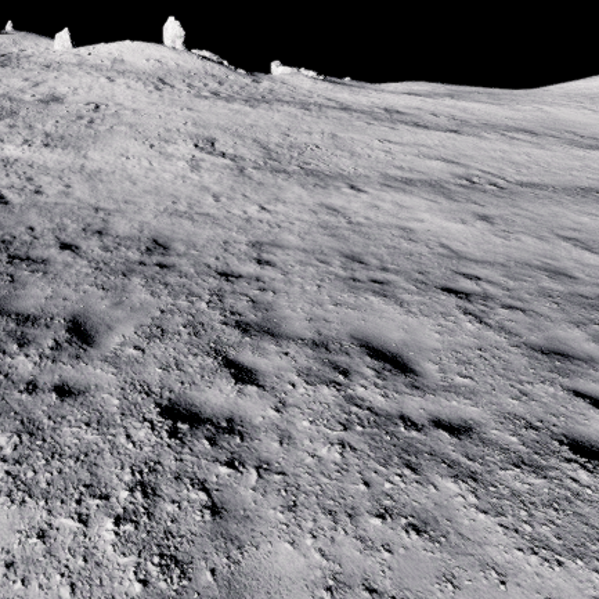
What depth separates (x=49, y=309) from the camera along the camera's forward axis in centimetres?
623

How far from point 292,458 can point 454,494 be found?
1.41m

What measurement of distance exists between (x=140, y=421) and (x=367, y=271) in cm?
585

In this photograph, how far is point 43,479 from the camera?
348 centimetres

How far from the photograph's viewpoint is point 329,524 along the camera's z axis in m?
3.50

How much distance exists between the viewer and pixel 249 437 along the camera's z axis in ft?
14.0

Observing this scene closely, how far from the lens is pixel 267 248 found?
9.86m

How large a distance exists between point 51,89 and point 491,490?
36262mm

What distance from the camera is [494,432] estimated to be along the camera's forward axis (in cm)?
481

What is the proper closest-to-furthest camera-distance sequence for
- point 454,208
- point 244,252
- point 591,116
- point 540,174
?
point 244,252, point 454,208, point 540,174, point 591,116

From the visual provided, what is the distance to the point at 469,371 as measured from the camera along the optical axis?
5.89 m

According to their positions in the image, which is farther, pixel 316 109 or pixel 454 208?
pixel 316 109

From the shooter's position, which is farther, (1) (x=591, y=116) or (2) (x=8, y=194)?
(1) (x=591, y=116)

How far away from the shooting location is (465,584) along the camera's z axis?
3217 millimetres

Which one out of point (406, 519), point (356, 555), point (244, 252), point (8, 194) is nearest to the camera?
point (356, 555)

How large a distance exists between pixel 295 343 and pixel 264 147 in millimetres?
16635

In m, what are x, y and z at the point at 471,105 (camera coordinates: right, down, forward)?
(14.38, -16.56, 40.69)

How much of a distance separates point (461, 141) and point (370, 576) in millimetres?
25747

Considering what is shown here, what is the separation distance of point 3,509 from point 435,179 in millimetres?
17792

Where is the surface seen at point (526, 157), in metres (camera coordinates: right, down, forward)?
(10.81, -6.89, 23.32)

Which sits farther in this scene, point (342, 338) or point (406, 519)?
point (342, 338)

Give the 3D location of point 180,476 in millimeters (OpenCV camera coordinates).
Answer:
(-1046, 1546, 3718)

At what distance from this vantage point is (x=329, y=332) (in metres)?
6.50
